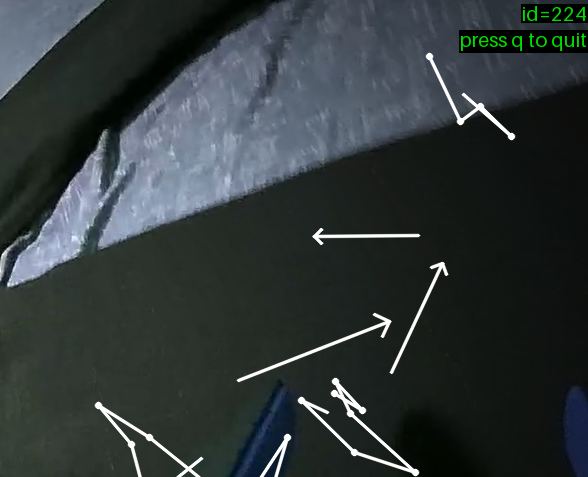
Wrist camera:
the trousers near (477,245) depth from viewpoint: 17.1 centimetres.
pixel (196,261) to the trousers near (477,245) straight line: 13.1 centimetres.
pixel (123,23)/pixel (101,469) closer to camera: Pixel (101,469).
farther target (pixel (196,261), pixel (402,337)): Pixel (196,261).
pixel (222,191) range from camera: 27.0 centimetres.
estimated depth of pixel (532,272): 15.6 centimetres.
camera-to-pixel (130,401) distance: 24.0 centimetres.
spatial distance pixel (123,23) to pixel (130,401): 27.9 centimetres.
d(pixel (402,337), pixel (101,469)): 15.8 centimetres.
